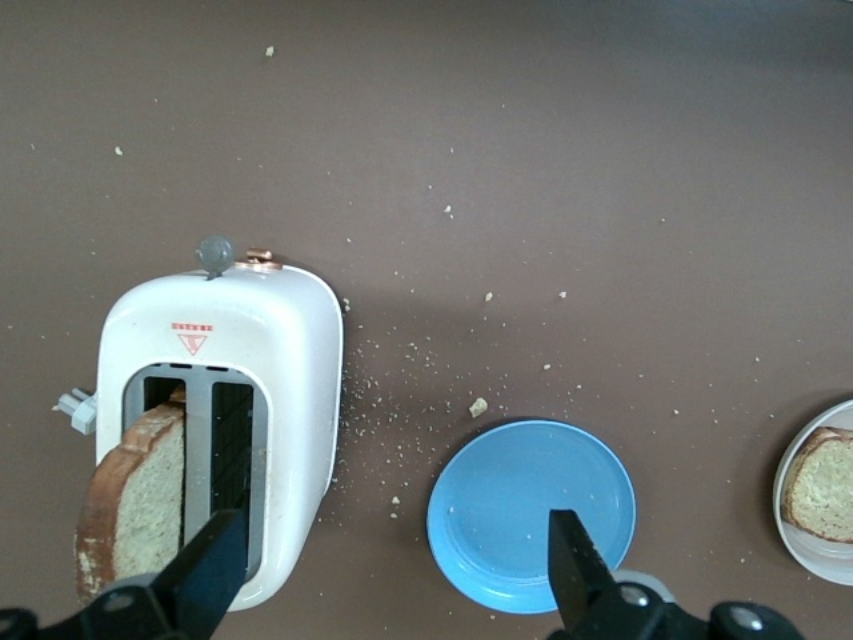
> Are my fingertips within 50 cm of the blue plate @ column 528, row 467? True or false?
True
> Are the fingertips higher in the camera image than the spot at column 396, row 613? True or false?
True
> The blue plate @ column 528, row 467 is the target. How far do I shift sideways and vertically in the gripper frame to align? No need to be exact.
10 cm right, 10 cm down
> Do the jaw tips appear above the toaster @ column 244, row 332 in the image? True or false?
False
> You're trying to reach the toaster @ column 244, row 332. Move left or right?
Left
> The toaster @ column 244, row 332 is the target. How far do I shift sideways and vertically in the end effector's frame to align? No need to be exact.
10 cm left, 5 cm up
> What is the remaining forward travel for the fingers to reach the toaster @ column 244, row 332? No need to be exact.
Approx. 15 cm
